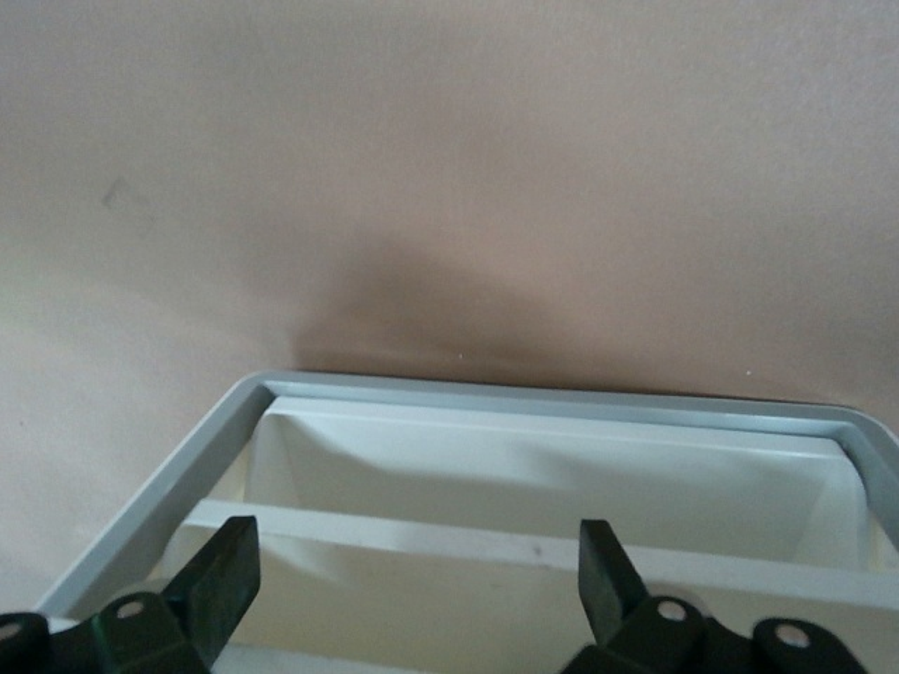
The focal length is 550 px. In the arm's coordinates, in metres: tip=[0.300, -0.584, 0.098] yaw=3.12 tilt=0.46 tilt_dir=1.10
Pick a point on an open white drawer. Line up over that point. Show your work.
Open white drawer: pixel (563, 399)
Spot straight below the gripper: (478, 366)
Gap right in the picture ~ 0.040 m
Gap up in the picture ~ -0.006 m
Picture right, in the arm's axes = (cos(yaw), sin(yaw)) = (cos(3.12), sin(3.12)) = (-1.000, 0.022)
Picture up, in the arm's axes = (-sin(yaw), cos(yaw)) = (-0.022, -1.000)
Move = gap right * picture right + gap up * picture up = 0.040 * (-1.000, 0.022) + (-0.006) * (-0.022, -1.000) = (-0.040, 0.007) m
Goal = tip + move = (0.300, -0.584) + (-0.040, 0.007) = (0.260, -0.577) m
Length of the move = sqrt((-0.040)**2 + 0.007**2) = 0.041 m
Lined up to begin with (within 0.02 m)? 0.041 >= 0.02, so no
